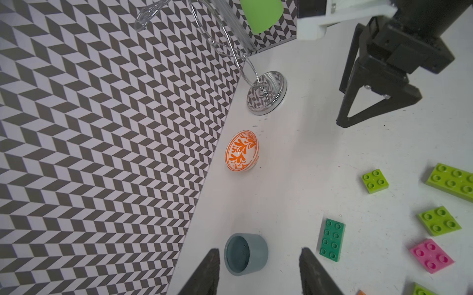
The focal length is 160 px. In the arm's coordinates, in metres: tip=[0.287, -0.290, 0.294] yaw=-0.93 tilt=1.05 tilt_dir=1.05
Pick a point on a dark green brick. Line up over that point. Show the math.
Dark green brick: at (331, 240)
Spot straight below the gripper: (339, 247)
Gap right in the picture ≈ -0.010 m
Gap up in the picture ≈ 0.011 m
Picture right, in the arm's axes = (cos(yaw), sin(yaw)) = (cos(-0.93), sin(-0.93)) = (0.598, -0.802)
Picture up, in the arm's axes = (-sin(yaw), cos(yaw)) = (0.802, 0.598)
Move = gap right * picture right + gap up * picture up = -0.010 * (0.598, -0.802) + 0.011 * (0.802, 0.598) = (0.003, 0.015) m
Goal = tip + move = (0.287, -0.290) + (0.003, 0.015) = (0.290, -0.275) m
Length of the move = sqrt(0.003^2 + 0.015^2) = 0.015 m
Lined up to begin with (within 0.02 m)? 0.015 < 0.02, so yes
